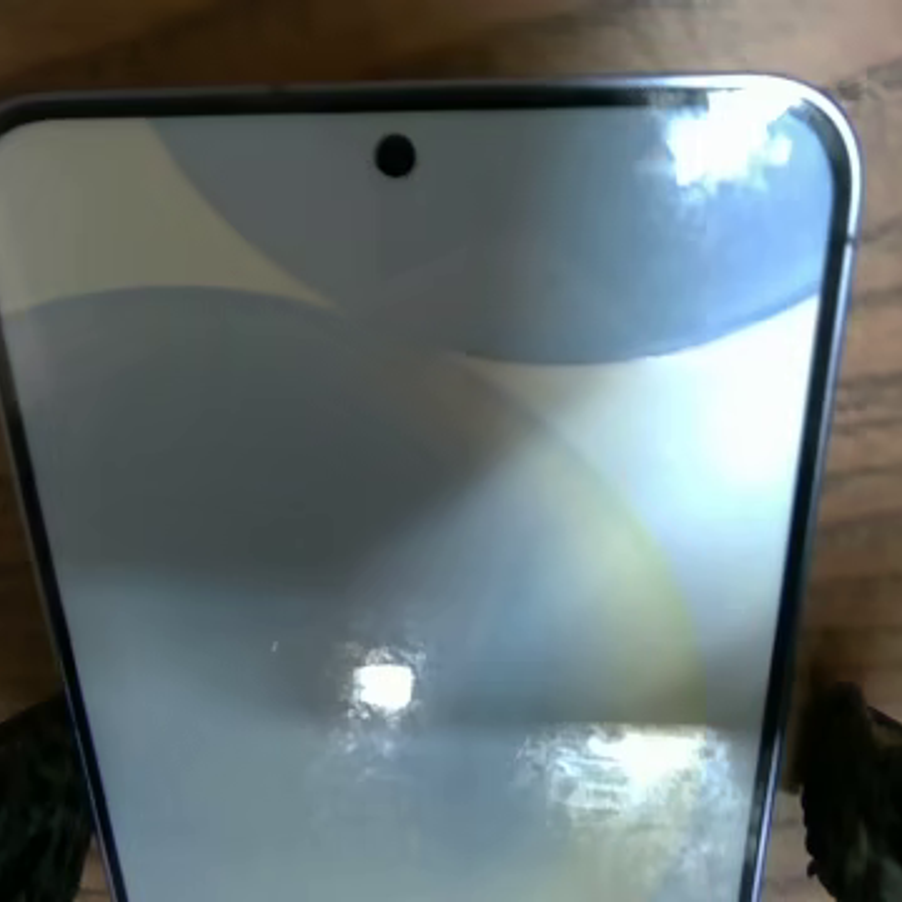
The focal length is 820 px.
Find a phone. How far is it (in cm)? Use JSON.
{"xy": [412, 324], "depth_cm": 7.3}
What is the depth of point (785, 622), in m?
0.084
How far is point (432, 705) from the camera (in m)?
0.087
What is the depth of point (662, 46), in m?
0.074
